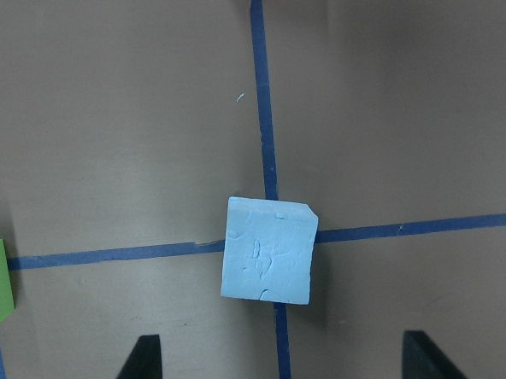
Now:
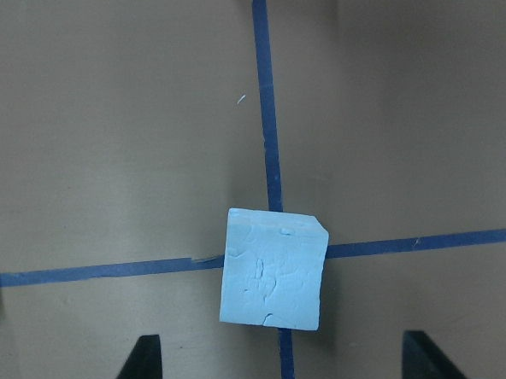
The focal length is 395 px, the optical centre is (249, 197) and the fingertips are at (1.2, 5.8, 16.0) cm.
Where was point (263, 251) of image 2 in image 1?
[260, 233]
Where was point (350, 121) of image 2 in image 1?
[341, 118]
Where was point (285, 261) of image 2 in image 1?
[279, 242]
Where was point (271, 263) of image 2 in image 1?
[266, 244]
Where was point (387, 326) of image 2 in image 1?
[375, 304]
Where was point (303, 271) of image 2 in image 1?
[296, 251]
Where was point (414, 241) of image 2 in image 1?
[398, 227]
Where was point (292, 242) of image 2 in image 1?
[286, 225]
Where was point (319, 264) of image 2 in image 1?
[309, 244]
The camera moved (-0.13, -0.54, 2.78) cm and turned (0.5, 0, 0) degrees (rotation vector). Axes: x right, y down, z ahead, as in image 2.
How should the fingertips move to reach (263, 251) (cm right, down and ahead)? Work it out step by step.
In image 1: (260, 233)
Lens distortion: small, but the point shifts too little to triangulate reliably
Estimated depth ≈ 23.4 cm
Right of the camera = (x − centre x) × depth ÷ focal length = (263 − 249) × 23.4 ÷ 395 = 0.8 cm
Down from the camera = (y − centre y) × depth ÷ focal length = (251 − 197) × 23.4 ÷ 395 = 3.2 cm
From the fingertips = (right, down, depth) − fingertips = (0.8, 3.2, 23.4) − (1.2, 5.8, 16.0) = (-0.4, -2.6, 7.4) cm
Between the fingers? no
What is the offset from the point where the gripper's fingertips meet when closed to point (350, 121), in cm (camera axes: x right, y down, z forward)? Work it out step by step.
In image 1: (341, 118)
Lens distortion: small, but the point shifts too little to triangulate reliably
Estimated depth ≈ 27.9 cm
Right of the camera = (x − centre x) × depth ÷ focal length = (350 − 249) × 27.9 ÷ 395 = 7.1 cm
Down from the camera = (y − centre y) × depth ÷ focal length = (121 − 197) × 27.9 ÷ 395 = -5.4 cm
From the fingertips = (right, down, depth) − fingertips = (7.1, -5.4, 27.9) − (1.2, 5.8, 16.0) = (5.9, -11.2, 11.9) cm
Between the fingers? no
